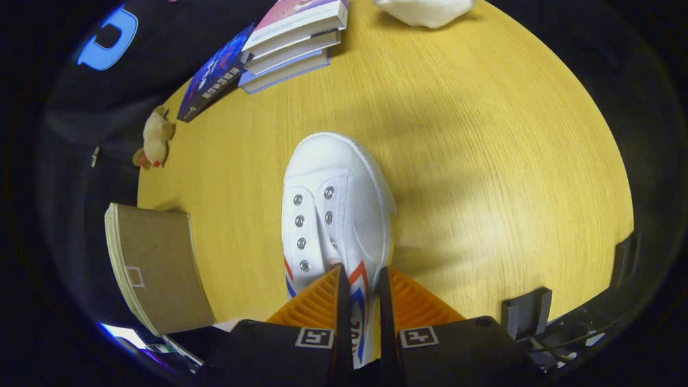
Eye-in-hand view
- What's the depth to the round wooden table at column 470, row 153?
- ~7.8 in
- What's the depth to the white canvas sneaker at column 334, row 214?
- ~5.7 in
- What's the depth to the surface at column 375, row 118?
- ~9.7 in
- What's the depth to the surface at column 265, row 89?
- ~13.2 in
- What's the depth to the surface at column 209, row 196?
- ~13.8 in
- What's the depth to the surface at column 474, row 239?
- ~7.3 in
